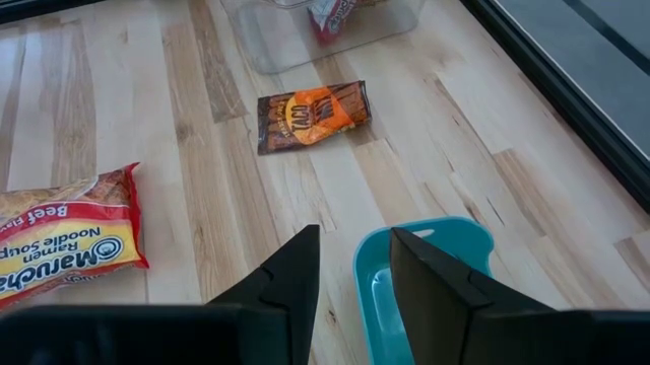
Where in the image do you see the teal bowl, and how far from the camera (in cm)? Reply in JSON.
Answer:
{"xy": [384, 304], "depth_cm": 27.2}

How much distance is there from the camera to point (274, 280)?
0.224ft

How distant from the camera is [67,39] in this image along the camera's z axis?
450 mm

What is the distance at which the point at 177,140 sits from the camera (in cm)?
36.2

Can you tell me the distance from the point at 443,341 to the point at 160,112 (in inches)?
15.65

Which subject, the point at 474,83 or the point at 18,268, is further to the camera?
the point at 474,83

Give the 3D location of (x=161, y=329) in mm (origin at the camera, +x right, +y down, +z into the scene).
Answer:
(-17, 15, 35)

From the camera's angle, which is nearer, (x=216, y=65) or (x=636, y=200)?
(x=636, y=200)

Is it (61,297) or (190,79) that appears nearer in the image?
(61,297)

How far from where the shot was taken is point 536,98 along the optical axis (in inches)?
14.46

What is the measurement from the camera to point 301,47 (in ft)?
1.378

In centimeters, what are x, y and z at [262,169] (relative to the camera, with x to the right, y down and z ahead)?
(-6.4, -1.4, 34.0)

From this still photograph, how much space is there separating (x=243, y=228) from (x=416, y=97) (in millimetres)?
238

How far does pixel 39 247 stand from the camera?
0.856 ft

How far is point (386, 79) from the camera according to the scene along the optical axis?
0.390 metres

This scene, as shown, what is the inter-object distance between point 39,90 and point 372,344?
48.4 centimetres

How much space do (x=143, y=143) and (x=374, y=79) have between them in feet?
0.891

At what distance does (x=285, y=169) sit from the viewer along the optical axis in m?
0.339
